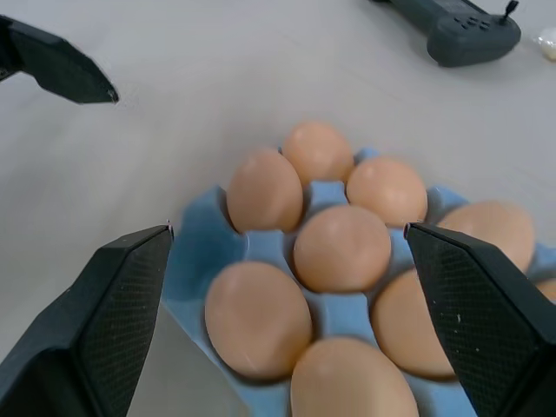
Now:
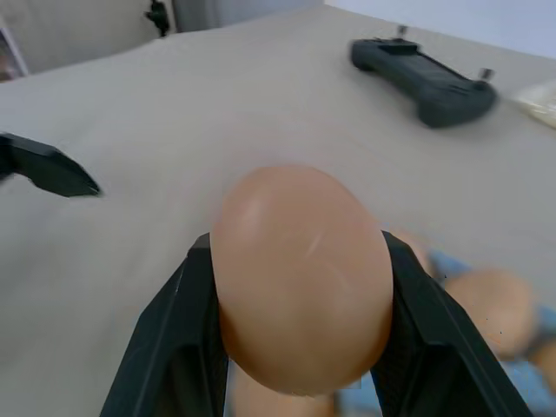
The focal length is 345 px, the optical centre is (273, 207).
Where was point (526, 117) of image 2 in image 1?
[545, 60]
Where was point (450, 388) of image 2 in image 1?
on the gripper
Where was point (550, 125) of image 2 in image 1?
out of view
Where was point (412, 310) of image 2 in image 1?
on the gripper
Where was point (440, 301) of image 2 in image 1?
on the gripper
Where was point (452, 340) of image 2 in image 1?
on the gripper
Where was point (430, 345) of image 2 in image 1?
on the gripper
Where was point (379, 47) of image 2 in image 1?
out of view
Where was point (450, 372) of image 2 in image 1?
on the gripper
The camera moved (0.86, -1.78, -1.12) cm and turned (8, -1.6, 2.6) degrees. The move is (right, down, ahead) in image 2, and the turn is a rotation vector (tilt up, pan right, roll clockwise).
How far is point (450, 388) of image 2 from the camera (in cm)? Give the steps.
Same point in image 1: it moves with the camera, so can't triangulate
Depth by eye: about 5.8 cm
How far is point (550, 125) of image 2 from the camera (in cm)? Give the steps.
Same point in image 1: out of view, so can't triangulate
Depth by eye: about 38.3 cm
